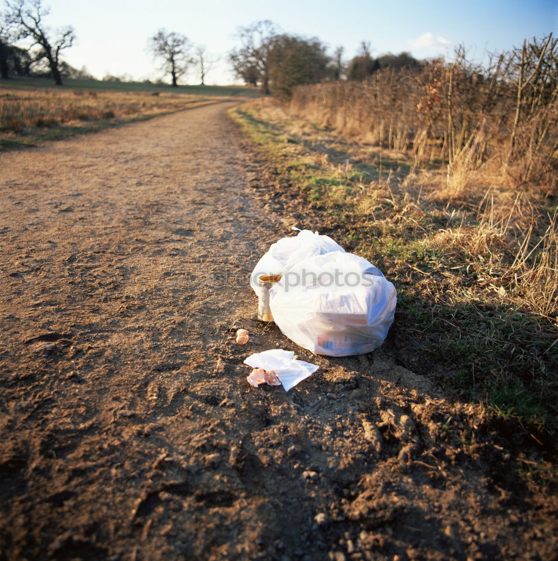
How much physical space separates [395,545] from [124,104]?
901 inches

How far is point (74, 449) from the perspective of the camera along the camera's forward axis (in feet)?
5.12

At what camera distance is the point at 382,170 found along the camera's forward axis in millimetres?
7156

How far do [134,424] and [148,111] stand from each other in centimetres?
1894

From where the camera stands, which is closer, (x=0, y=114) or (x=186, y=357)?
(x=186, y=357)

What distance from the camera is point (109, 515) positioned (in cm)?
134

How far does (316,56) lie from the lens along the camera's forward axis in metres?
32.7

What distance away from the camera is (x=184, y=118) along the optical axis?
16.2m

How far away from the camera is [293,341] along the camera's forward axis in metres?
2.39

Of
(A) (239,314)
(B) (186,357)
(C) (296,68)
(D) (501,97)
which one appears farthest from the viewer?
(C) (296,68)

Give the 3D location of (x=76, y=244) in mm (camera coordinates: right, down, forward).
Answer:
(-1821, -320, 3420)

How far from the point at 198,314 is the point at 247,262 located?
953mm

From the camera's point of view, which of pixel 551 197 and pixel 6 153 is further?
pixel 6 153

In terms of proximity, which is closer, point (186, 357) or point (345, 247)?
point (186, 357)

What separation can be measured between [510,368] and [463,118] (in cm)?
660

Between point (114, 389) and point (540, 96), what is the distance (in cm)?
694

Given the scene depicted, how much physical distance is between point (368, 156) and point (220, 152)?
333cm

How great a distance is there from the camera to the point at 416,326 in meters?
2.54

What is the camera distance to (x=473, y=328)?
243 cm

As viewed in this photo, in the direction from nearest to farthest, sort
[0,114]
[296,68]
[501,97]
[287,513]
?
[287,513] < [501,97] < [0,114] < [296,68]

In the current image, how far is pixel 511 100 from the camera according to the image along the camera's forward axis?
21.0 ft

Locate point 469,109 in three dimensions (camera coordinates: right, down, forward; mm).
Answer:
(3581, -3218, 7141)

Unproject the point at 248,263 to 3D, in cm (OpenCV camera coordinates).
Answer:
(-27, -15, 339)
